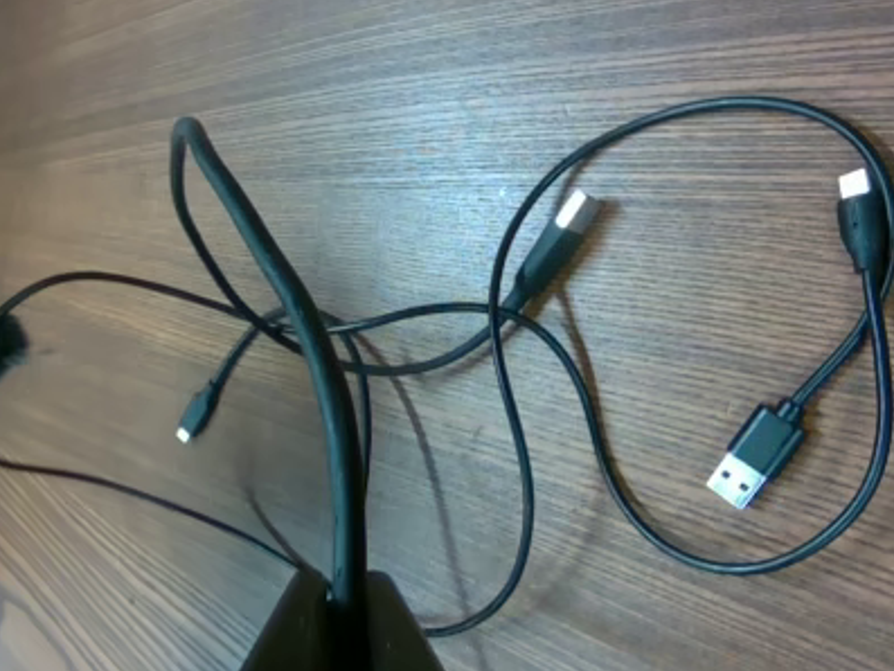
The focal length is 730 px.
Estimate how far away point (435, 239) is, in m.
0.298
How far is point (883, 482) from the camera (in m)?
0.193
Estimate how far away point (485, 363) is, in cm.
27.9
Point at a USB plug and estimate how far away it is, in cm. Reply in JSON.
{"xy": [766, 442], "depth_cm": 20.8}
